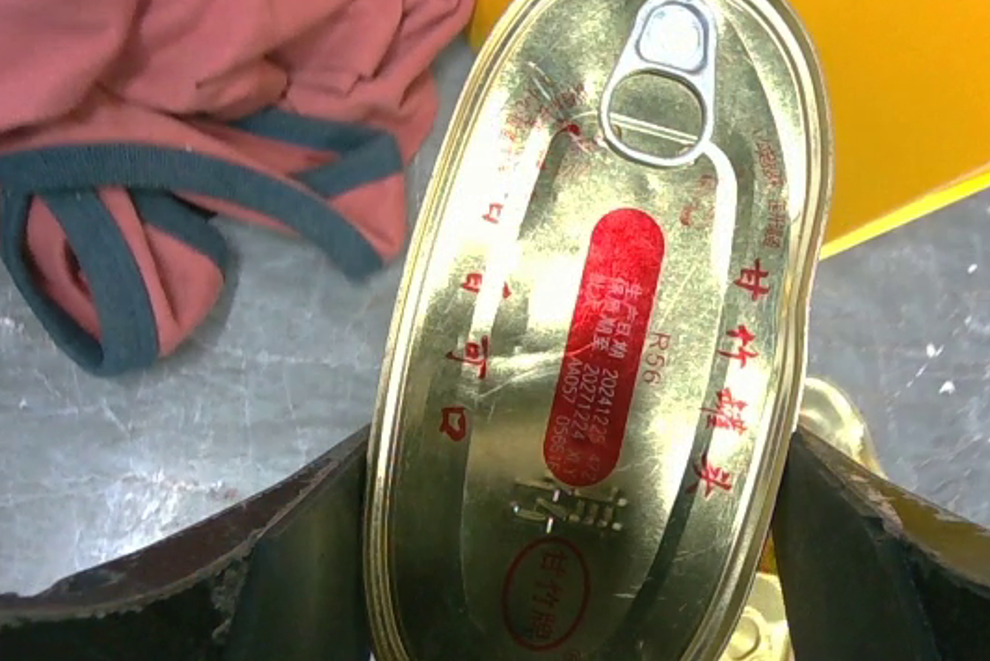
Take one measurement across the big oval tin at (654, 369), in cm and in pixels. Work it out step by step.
Physical span ≈ 7.1 cm
Opposite edges: (398, 307), (798, 404)
Span in pixels = √((798 − 398)² + (404 − 307)²) = 412 px
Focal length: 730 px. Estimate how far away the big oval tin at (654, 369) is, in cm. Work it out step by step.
Depth = focal length × physical span ÷ span in pixels = 730 × 7.1 ÷ 412 = 12.6 cm
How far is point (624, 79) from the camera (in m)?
0.129
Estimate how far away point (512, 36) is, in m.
0.125
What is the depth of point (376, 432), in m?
0.120
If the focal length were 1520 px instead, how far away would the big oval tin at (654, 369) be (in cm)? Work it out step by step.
Depth = focal length × physical span ÷ span in pixels = 1520 × 7.1 ÷ 412 = 26.2 cm
